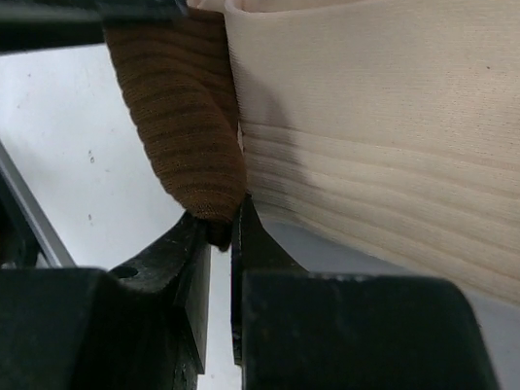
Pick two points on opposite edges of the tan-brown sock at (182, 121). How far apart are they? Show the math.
True span: about 3.8 cm
Opposite edges: (137, 131), (238, 110)
Span in pixels = sqrt((238 - 137)^2 + (131 - 110)^2) = 103 px
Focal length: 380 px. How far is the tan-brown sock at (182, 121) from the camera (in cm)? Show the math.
Distance = focal length * true span / span in pixels = 380 * 3.8 / 103 = 14.0 cm
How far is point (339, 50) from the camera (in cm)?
11.5
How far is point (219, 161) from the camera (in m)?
0.126
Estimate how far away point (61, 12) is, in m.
0.097
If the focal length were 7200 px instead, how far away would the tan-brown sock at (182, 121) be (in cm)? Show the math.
Distance = focal length * true span / span in pixels = 7200 * 3.8 / 103 = 265.6 cm
